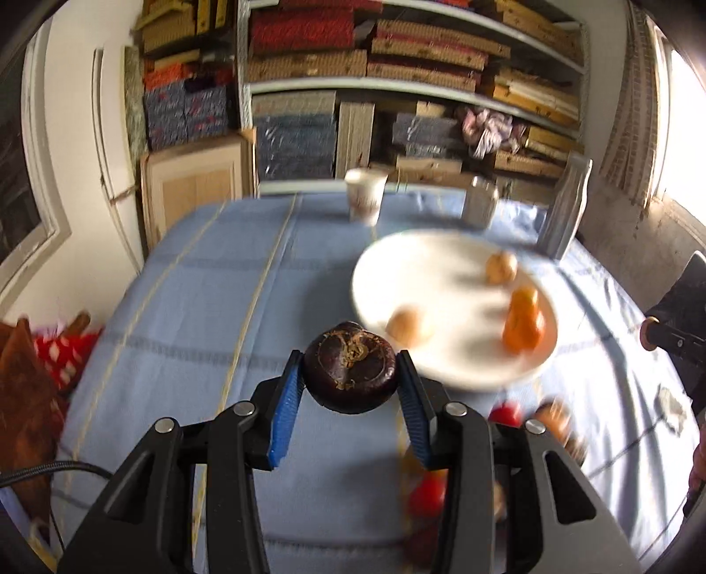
Suppose the camera were aimed squarely at the tan round fruit at (501, 268). Which way, left or right, should it pan to center the dark brown fruit at (349, 363)?
a) left
b) right
Answer: a
Split the photo with one vertical cut so the tan round fruit at (501, 268) and the dark brown fruit at (349, 363) land in different parts: is the dark brown fruit at (349, 363) in the left or right part?
a) left
b) right
Answer: a
Does the tan round fruit at (501, 268) fail to be farther from the lens than the dark brown fruit at (349, 363)?
a) yes
b) no
Answer: b
If the items were listed from top to bottom as they appear in the image, would the dark brown fruit at (349, 363) come before the tan round fruit at (501, 268)?
a) no
b) yes
Answer: a
